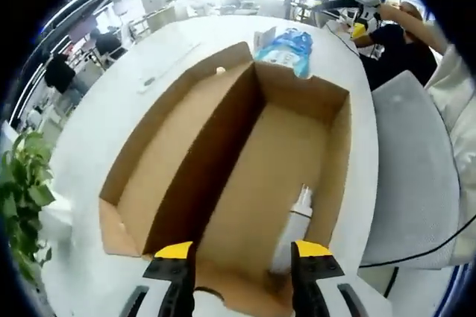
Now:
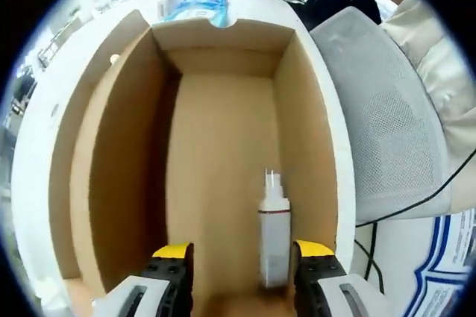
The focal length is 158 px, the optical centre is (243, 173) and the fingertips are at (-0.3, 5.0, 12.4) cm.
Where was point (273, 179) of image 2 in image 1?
[306, 192]
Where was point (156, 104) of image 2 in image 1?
[243, 116]
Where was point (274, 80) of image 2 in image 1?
[330, 126]
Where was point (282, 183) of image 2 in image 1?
[312, 197]
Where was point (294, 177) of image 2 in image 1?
[321, 195]
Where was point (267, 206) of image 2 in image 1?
[296, 208]
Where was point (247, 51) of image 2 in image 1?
[315, 99]
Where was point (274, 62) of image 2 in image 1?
[332, 112]
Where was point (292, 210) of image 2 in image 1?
[312, 218]
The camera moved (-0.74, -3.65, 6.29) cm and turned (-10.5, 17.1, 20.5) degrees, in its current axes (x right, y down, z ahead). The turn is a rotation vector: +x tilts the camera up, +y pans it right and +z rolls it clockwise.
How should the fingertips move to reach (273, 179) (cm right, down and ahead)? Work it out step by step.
Match in image 1: (306, 192)
Lens distortion: small
Without the rotation = (306, 192) rotated by (10.5, -17.1, -20.5) degrees = (254, 149)
Shift in y = 149 - 179 = -30 px
Pixels from centre = 149 - 173 = -24 px
Depth = (focal length · move down - pixels from centre · move ahead) / shift = (158 · (-3.65) - (-24) · 6.29) / (-30) = (-576.7 - (-150.96)) / (-30) = -425.74 / (-30) = 14.2 cm
Right of the camera = (x - centre x) · depth / focal length = (273 - 243) · 14.2 / 158 = 2.7 cm
Down from the camera = (y - centre y) · depth / focal length = (179 - 173) · 14.2 / 158 = 0.5 cm
Offset = (right, down, depth) - fingertips = (2.7, 0.5, 14.2) - (-0.3, 5.0, 12.4) = (3.0, -4.5, 1.8) cm
Would the fingertips close on that exact spot? no
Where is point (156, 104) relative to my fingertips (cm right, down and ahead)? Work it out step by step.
Match in image 1: (243, 116)
Lens distortion: too large to triangulate
Depth ≈ 14.5 cm
Right of the camera ≈ -9.8 cm
Down from the camera ≈ -7.8 cm
Offset = (right, down, depth) - fingertips = (-9.8, -7.8, 14.5) - (-0.3, 5.0, 12.4) = (-9.5, -12.8, 2.1) cm
Would the fingertips close on that exact spot? no
